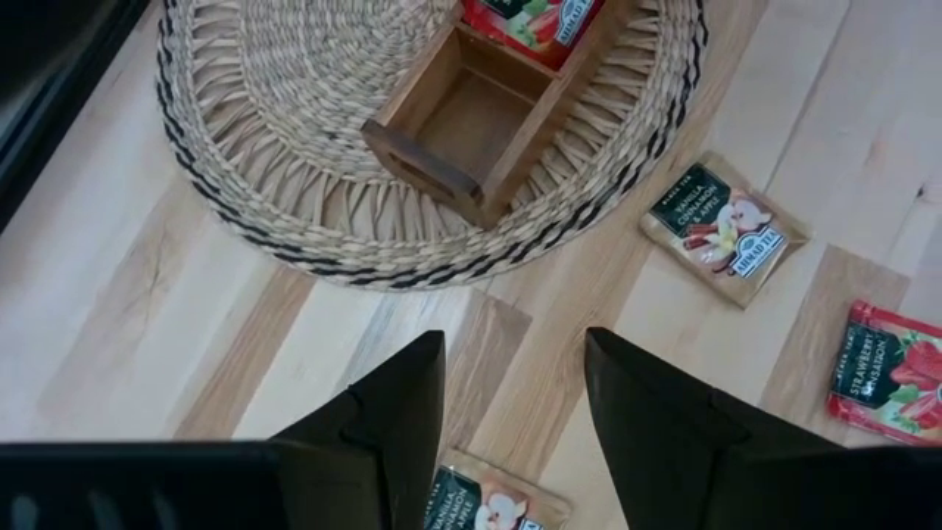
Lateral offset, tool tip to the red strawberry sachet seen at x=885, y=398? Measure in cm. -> Right 20.9 centimeters
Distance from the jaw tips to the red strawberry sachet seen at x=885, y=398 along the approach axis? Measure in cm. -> 11.7 centimeters
